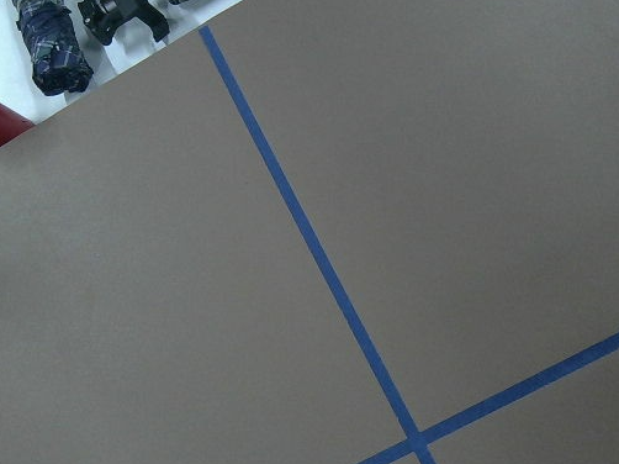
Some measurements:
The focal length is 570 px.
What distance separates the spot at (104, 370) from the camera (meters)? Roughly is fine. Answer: 0.48m
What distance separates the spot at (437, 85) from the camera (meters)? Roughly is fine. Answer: 0.47m
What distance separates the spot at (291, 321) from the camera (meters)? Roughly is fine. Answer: 0.45m
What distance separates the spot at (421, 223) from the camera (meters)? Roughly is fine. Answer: 0.45m
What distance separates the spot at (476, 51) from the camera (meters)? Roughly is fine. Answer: 0.47m
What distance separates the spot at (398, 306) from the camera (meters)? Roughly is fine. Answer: 0.44m
